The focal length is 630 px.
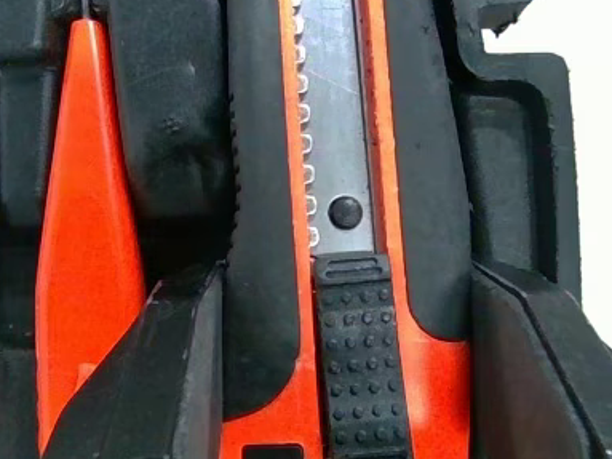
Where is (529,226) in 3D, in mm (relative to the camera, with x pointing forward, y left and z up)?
(104, -37, 0)

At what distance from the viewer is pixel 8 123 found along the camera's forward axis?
10.2cm

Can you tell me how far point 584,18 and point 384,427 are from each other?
0.094 meters

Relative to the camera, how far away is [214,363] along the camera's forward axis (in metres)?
0.089

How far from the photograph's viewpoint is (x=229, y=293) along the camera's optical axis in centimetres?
9.4

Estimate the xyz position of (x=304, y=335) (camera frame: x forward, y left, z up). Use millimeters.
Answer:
(93, 0, -16)

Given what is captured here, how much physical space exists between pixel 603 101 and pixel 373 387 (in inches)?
3.08

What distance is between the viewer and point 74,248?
9.6 centimetres

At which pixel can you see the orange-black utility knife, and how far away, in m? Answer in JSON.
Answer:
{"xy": [339, 101], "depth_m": 0.100}

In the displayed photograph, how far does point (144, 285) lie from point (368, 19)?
0.057 metres

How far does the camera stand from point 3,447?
0.095 meters

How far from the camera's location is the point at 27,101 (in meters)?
0.103

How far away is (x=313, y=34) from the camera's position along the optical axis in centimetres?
10.2

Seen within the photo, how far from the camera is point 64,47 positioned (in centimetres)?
10.6

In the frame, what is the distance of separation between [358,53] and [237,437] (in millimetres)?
62
